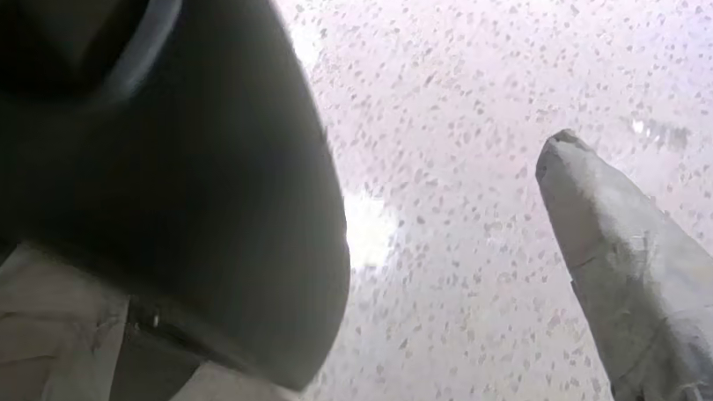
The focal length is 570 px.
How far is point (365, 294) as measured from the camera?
23.1cm

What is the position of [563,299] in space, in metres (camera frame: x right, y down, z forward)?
(0.080, 0.039, 0.229)

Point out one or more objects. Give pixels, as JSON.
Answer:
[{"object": "kettle", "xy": [43, 92]}]

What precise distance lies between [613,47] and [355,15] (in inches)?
4.80

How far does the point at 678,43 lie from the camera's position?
272 mm

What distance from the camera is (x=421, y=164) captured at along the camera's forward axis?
253mm

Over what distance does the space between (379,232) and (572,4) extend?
0.149 m

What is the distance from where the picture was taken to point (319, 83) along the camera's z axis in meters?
0.270

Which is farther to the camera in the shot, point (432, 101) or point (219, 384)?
point (432, 101)

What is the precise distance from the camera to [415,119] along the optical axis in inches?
10.29

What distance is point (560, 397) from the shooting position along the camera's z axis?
216mm

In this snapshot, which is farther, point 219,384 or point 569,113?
point 569,113

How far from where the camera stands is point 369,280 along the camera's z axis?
233mm

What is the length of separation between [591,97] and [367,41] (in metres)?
0.105

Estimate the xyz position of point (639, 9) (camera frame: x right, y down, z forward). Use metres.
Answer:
(0.133, -0.090, 0.280)

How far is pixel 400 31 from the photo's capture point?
0.281 meters

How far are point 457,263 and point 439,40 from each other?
0.111 metres
